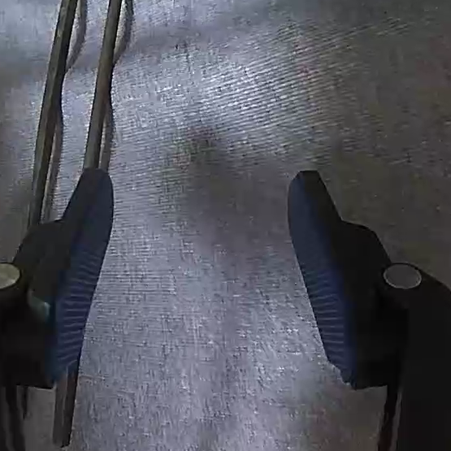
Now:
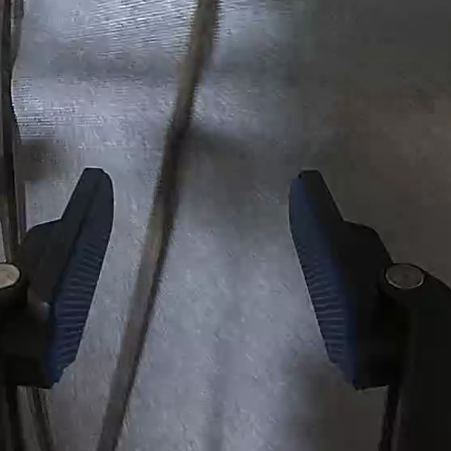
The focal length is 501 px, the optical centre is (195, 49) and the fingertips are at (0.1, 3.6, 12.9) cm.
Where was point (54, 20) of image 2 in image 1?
[22, 41]
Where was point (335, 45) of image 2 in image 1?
[220, 14]
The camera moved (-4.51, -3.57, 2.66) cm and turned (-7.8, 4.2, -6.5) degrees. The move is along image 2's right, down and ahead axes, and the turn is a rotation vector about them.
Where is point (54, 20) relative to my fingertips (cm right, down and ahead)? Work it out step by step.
Same point in image 1: (22, 41)
Lens distortion: too large to triangulate
Depth by eye: about 21.3 cm
Right of the camera: about -6.2 cm
Down from the camera: about -1.3 cm
Offset = (right, down, depth) - fingertips = (-6.2, -1.3, 21.3) - (0.1, 3.6, 12.9) = (-6.3, -4.9, 8.4) cm
If I closed now, would that point be between the fingertips? no
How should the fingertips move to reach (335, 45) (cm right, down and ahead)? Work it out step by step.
Same point in image 1: (220, 14)
Lens distortion: small
Corrected for the turn = (220, 14) rotated by (7.8, -4.2, 6.5) degrees = (191, -54)
Shift in x = 191 - 335 = -144 px
Pixels from centre = 191 - 195 = -4 px
Depth = (focal length * move right - pixels from centre * move ahead) / shift = (501 * (-4.51) - (-4) * 2.66) / (-144) = (-2259.51 - (-10.64)) / (-144) = -2248.87 / (-144) = 15.6 cm
Right of the camera = (x - centre x) * depth / focal length = (335 - 195) * 15.6 / 501 = 4.4 cm
Down from the camera = (y - centre y) * depth / focal length = (45 - 49) * 15.6 / 501 = -0.1 cm
Offset = (right, down, depth) - fingertips = (4.4, -0.1, 15.6) - (0.1, 3.6, 12.9) = (4.3, -3.7, 2.7) cm
If I closed now, would that point be between the fingertips? no
